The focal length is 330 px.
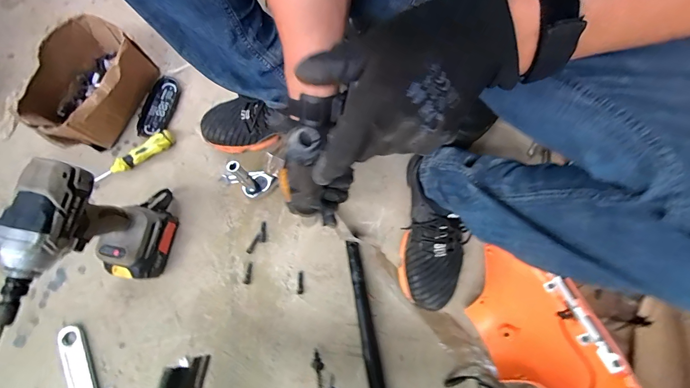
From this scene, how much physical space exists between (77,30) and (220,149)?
34.1 cm

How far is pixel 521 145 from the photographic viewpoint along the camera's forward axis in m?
0.64

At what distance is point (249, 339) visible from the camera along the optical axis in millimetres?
547

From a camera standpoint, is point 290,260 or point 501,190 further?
point 290,260

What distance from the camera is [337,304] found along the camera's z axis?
21.99 inches

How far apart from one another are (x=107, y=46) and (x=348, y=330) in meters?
0.71

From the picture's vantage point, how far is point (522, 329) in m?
0.54

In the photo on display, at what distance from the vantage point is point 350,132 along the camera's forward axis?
0.708ft

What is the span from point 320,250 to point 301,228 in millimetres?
52

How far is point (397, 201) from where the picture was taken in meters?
0.60

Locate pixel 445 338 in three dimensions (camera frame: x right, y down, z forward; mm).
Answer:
(163, 236, 534)

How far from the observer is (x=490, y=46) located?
0.20m

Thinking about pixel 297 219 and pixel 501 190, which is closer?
pixel 501 190

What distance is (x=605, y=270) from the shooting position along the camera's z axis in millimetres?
287

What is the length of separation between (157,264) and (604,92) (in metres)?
0.62

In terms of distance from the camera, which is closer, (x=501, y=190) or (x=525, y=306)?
(x=501, y=190)

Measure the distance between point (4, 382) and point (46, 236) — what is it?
411 mm

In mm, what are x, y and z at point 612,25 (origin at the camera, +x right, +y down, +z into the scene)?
(158, -99, 193)

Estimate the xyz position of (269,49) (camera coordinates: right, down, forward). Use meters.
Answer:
(-0.105, -0.200, 0.454)

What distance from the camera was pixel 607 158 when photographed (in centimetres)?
25.3

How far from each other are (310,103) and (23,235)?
0.33 m
